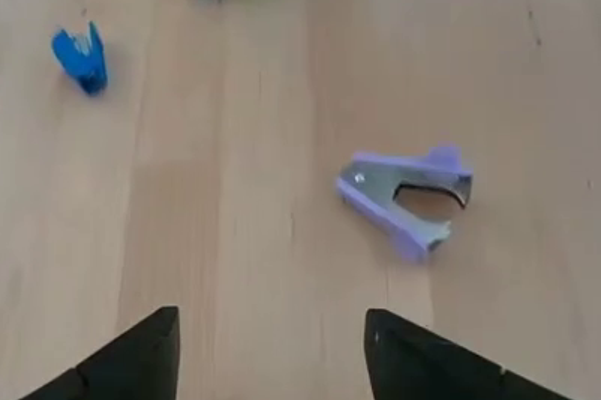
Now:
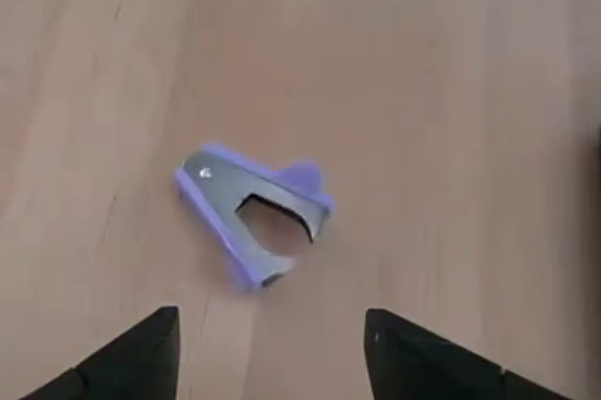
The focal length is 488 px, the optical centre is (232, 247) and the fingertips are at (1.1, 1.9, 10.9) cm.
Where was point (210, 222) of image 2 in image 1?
[373, 212]
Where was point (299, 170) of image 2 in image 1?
[437, 154]
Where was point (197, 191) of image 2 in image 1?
[356, 191]
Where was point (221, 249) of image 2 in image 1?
[387, 231]
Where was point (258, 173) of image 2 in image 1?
[402, 164]
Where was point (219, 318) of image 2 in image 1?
[400, 289]
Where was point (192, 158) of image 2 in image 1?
[346, 168]
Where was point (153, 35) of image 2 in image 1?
[292, 89]
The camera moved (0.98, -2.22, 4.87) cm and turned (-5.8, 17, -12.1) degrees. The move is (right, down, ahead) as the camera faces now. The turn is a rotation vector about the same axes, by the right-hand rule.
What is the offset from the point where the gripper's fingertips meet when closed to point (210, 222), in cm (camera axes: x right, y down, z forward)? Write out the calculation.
Match in image 1: (373, 212)
Lens distortion: small
With the camera's turn undone = (373, 212) rotated by (5.8, -17, 12.1) degrees = (235, 179)
Parallax in y = 179 − 222 = -43 px
Pixels from centre = 179 − 247 = -68 px
Depth = (focal length × move down − pixels from centre × move ahead) / parallax = (488 × (-2.22) − (-68) × 4.87) / (-43) = (-1083.36 − (-331.16)) / (-43) = -752.2 / (-43) = 17.5 cm
Right of the camera = (x − centre x) × depth / focal length = (210 − 232) × 17.5 / 488 = -0.8 cm
Down from the camera = (y − centre y) × depth / focal length = (222 − 247) × 17.5 / 488 = -0.9 cm
From the fingertips = (right, down, depth) − fingertips = (-0.8, -0.9, 17.5) − (1.1, 1.9, 10.9) = (-1.9, -2.8, 6.6) cm
If I closed now, would that point be between the fingertips? no
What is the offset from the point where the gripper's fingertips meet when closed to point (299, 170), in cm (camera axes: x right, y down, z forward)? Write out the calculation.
Match in image 1: (437, 154)
Lens distortion: small
With the camera's turn undone = (437, 154) rotated by (5.8, -17, 12.1) degrees = (303, 139)
Parallax in y = 139 − 170 = -31 px
Pixels from centre = 139 − 247 = -108 px
Depth = (focal length × move down − pixels from centre × move ahead) / parallax = (488 × (-2.22) − (-108) × 4.87) / (-31) = (-1083.36 − (-525.96)) / (-31) = -557.4 / (-31) = 18.0 cm
Right of the camera = (x − centre x) × depth / focal length = (299 − 232) × 18.0 / 488 = 2.5 cm
Down from the camera = (y − centre y) × depth / focal length = (170 − 247) × 18.0 / 488 = -2.8 cm
From the fingertips = (right, down, depth) − fingertips = (2.5, -2.8, 18.0) − (1.1, 1.9, 10.9) = (1.4, -4.7, 7.1) cm
If I closed now, would that point be between the fingertips? no
